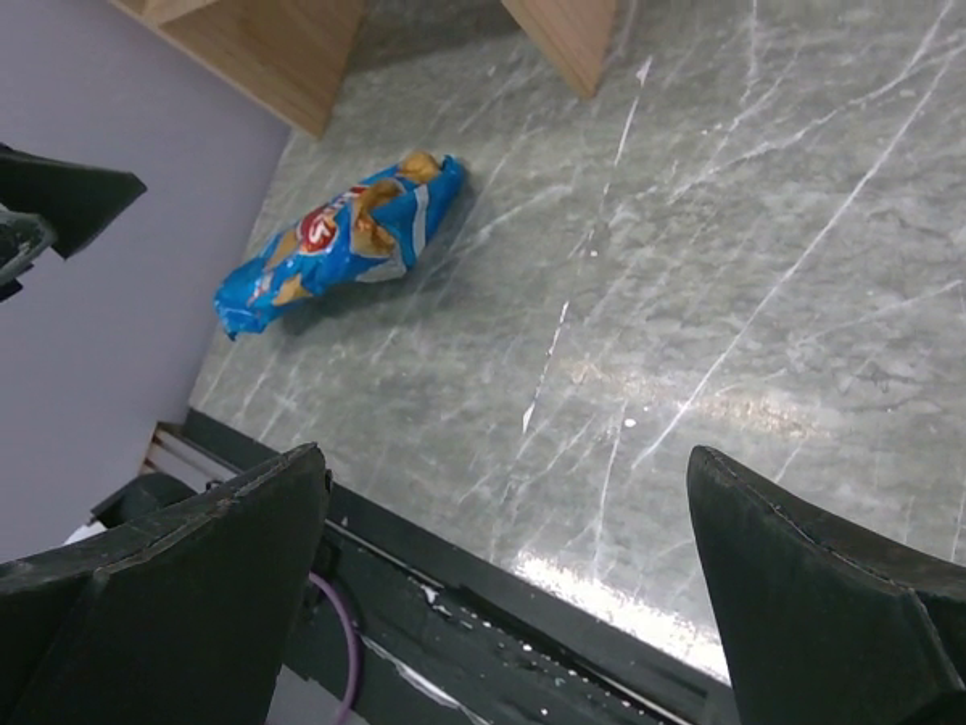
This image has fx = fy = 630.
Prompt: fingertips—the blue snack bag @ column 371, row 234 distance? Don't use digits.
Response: sixteen inches

